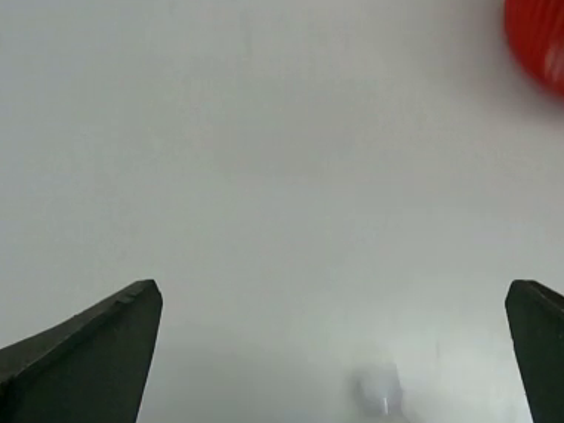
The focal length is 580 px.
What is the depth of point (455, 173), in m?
0.51
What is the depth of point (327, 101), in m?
0.54
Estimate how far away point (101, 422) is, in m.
0.11
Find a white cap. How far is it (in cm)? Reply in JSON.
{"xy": [379, 392], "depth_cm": 46.3}
